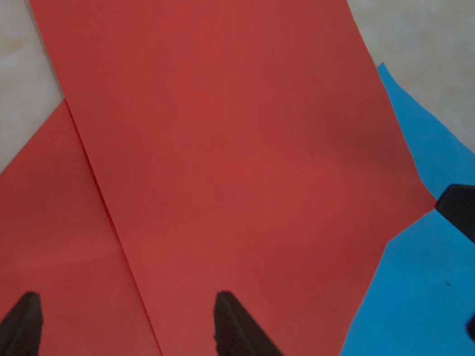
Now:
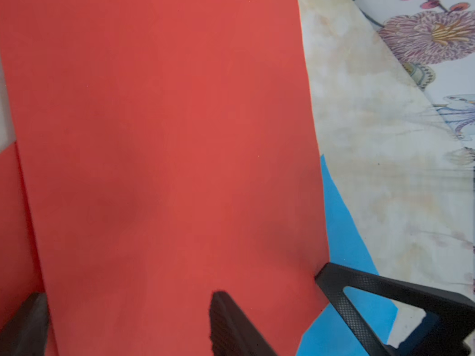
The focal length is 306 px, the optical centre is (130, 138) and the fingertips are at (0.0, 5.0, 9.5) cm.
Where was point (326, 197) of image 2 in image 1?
[399, 107]
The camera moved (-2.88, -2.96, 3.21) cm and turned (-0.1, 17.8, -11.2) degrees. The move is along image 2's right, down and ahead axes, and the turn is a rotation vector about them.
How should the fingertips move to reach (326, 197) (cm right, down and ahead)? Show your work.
In image 1: (399, 107)
Lens distortion: small
Without the rotation = (399, 107) rotated by (0.1, -17.8, 11.2) degrees = (264, 147)
Shift in x = 264 - 326 = -62 px
Pixels from centre = 264 - 130 = 134 px
Depth = (focal length * move right - pixels from centre * move ahead) / shift = (306 * (-2.88) - 134 * 3.21) / (-62) = (-881.28 - 430.14) / (-62) = -1311.42 / (-62) = 21.2 cm
Right of the camera: about 13.7 cm
Down from the camera: about 3.8 cm
Offset = (right, down, depth) - fingertips = (13.7, 3.8, 21.2) - (0.0, 5.0, 9.5) = (13.7, -1.2, 11.7) cm
Is that point where the fingertips would close? no
